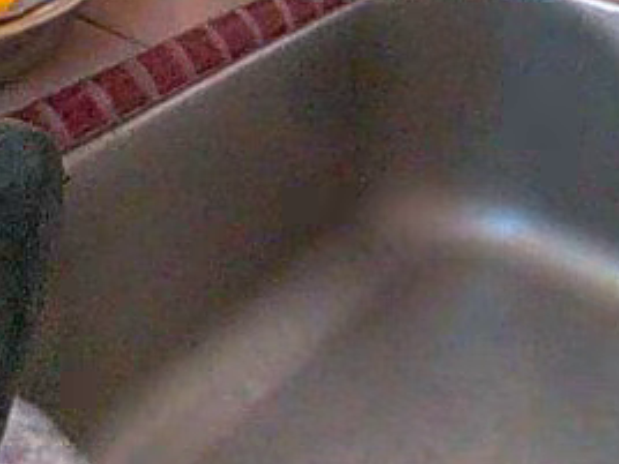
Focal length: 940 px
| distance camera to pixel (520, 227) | 18.8 inches |
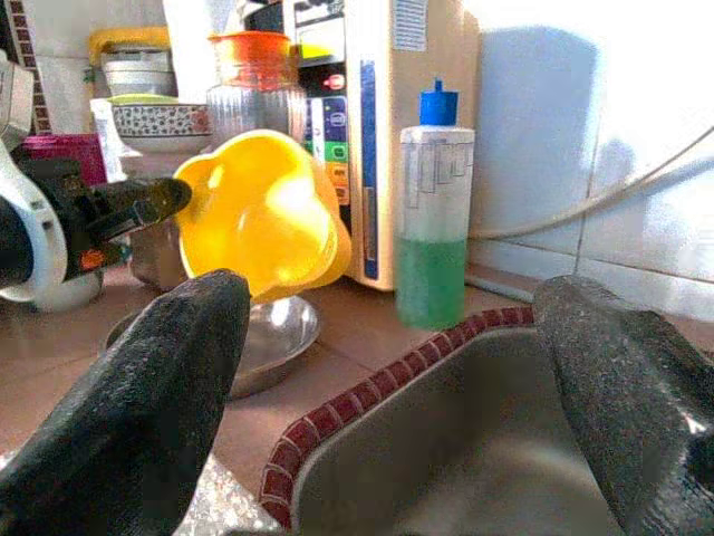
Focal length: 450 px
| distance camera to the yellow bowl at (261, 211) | 12.9 inches |
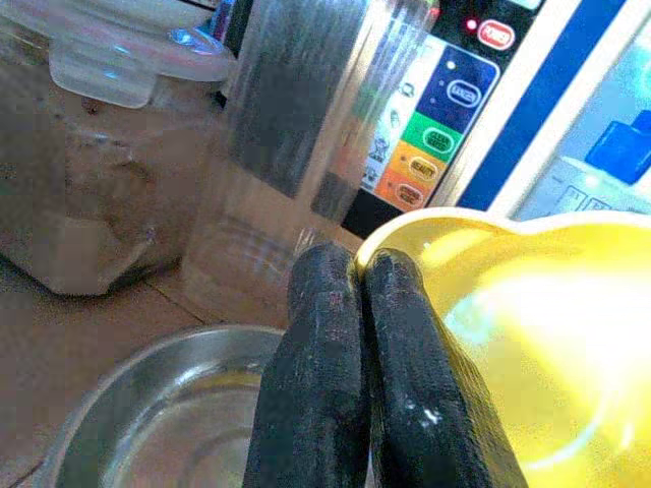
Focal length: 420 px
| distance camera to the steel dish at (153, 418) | 7.6 inches |
